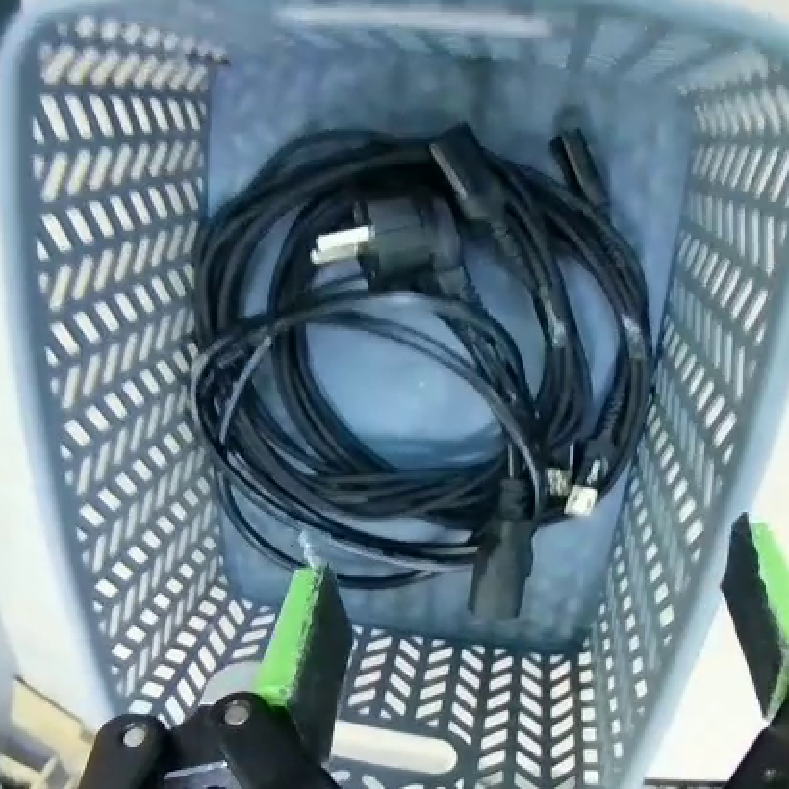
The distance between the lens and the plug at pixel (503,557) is 27.6 centimeters.
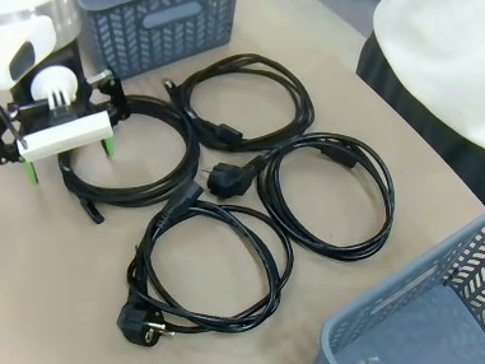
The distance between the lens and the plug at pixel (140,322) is 40.2 centimeters.
